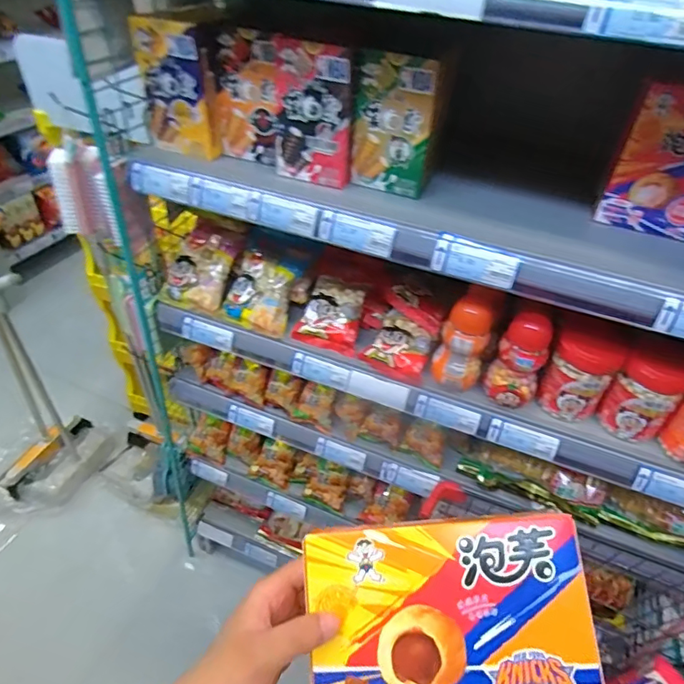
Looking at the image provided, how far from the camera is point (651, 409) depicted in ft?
2.115

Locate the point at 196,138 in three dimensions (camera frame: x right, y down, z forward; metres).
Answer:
(-0.198, -0.277, 0.678)

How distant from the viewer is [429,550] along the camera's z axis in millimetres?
296

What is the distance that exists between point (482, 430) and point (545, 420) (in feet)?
0.296

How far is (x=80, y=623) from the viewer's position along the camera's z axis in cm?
161.0

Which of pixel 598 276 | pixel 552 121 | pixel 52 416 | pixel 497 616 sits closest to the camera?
pixel 497 616

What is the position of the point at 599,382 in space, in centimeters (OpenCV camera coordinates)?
(34.0, 5.4, 65.6)

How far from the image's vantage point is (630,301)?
1.769 ft

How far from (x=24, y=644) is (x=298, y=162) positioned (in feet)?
5.685

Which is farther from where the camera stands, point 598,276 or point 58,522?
point 58,522

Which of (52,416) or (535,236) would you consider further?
(52,416)

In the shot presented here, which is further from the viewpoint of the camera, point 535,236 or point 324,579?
point 535,236

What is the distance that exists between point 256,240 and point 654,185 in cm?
58.1

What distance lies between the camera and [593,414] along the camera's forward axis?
0.705m

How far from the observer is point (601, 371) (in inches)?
25.60

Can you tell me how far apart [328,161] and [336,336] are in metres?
0.265

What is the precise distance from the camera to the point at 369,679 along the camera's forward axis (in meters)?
0.281

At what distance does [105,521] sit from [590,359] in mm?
1560

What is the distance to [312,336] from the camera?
800 millimetres

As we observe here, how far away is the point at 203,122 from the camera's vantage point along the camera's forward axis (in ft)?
2.171

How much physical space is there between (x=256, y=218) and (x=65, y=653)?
168.0 centimetres

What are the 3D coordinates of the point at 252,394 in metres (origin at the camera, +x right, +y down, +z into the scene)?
(-0.169, 0.098, 0.938)

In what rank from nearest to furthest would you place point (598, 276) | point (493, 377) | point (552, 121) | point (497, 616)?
point (497, 616) < point (598, 276) < point (493, 377) < point (552, 121)
